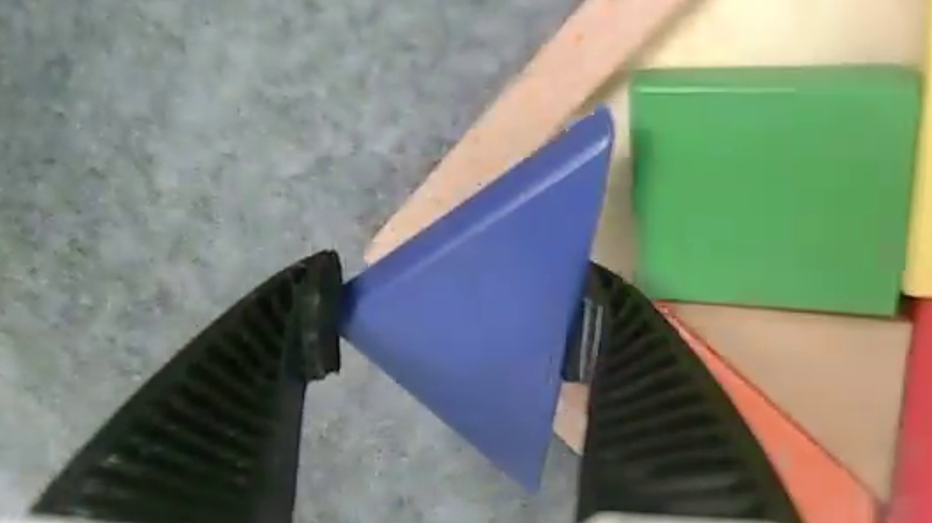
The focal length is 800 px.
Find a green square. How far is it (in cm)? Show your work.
Position in the image: (771, 174)
Opposite edges: (774, 68), (774, 306)
Size in pixels = 306 − 68 = 238 px
Physical size ≈ 3.6 cm
Distance from the camera = focal length × physical size ÷ size in pixels = 800 × 3.6 ÷ 238 = 12.1 cm
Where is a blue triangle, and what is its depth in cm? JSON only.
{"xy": [466, 311], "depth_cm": 11.7}
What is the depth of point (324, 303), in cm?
11.4
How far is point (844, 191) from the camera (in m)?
0.109
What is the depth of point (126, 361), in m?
0.199
